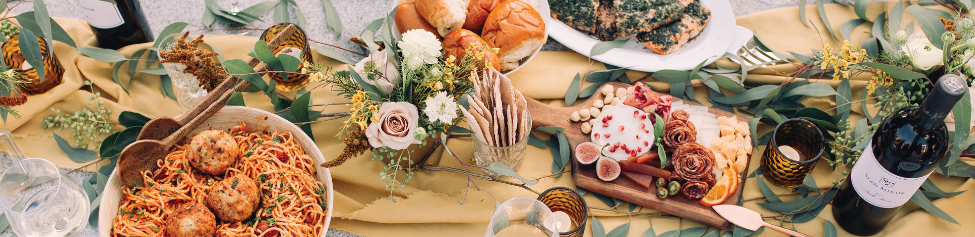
please estimate depth for the eucalyptus leaf near (961,127)
Report lengths in mm. A rough figure will do. Tell me briefly. -> It's roughly 702 millimeters from the lens.
Tell me the distance from the viewpoint to the surface at (647,126). Report lengths in mm. A rough figure will do. Tell me briefly. -> 847 millimeters, roughly.
From this vantage point, how far off is the amber votive holder near (788,151), in mm? A rough figure will do. Tell me briefly. -> Looks like 846 millimeters.
